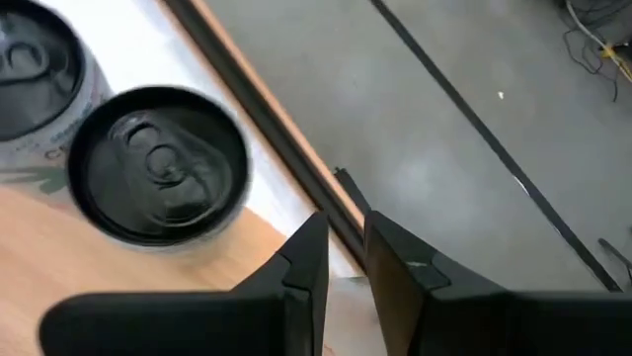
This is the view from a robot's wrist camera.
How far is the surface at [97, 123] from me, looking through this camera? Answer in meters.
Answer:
~0.10 metres.
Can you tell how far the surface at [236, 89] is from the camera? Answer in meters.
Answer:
~0.33 metres.
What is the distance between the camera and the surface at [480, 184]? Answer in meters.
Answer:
~1.47 metres.
